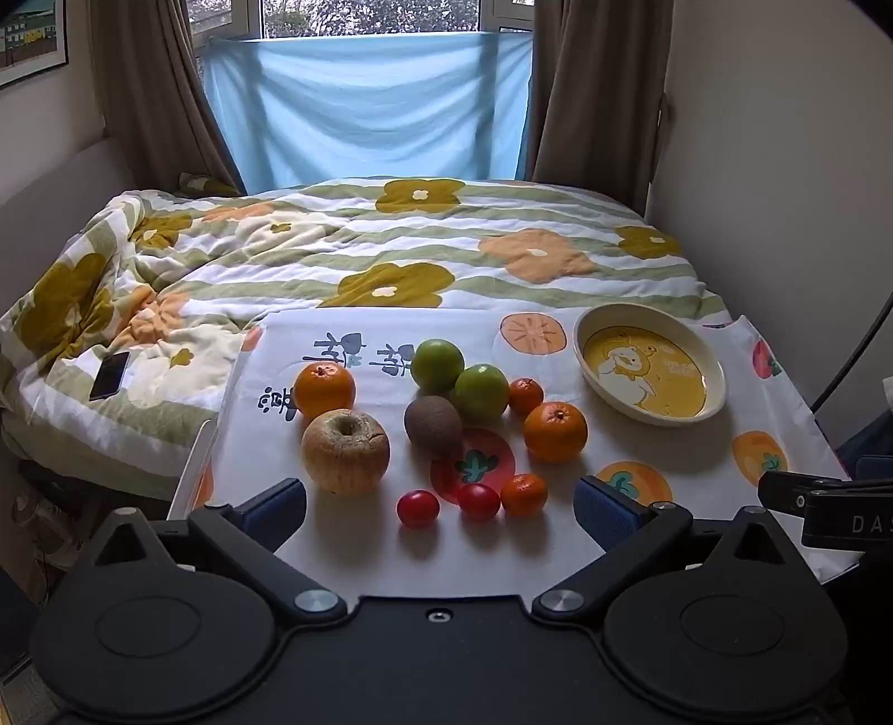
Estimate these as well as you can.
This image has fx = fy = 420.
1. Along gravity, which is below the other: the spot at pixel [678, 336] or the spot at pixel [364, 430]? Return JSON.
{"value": "spot at pixel [678, 336]"}
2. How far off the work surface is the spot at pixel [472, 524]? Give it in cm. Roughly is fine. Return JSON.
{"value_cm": 0}
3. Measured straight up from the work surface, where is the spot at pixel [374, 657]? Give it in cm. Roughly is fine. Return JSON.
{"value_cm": 25}
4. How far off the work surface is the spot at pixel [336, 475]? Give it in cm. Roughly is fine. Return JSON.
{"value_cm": 5}
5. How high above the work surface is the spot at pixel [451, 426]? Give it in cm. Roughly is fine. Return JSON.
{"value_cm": 3}
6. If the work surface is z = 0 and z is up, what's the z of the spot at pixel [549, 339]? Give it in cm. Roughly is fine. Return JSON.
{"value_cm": 0}
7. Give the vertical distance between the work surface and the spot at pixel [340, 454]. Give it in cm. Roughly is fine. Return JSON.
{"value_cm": 6}
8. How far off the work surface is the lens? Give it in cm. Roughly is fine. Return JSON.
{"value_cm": 32}
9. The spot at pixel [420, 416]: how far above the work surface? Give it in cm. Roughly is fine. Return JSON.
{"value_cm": 3}
